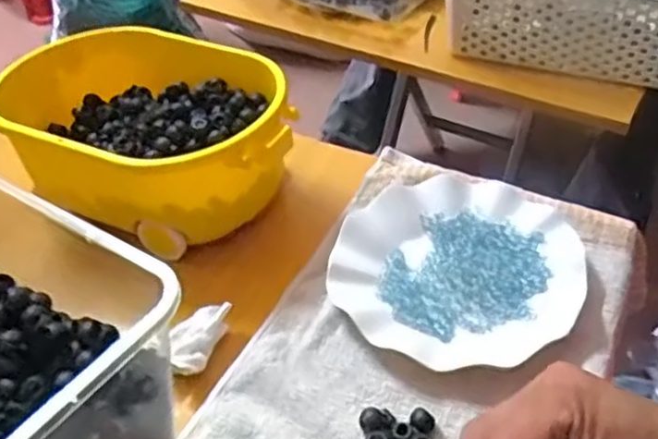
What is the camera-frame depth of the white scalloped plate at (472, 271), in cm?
51.8
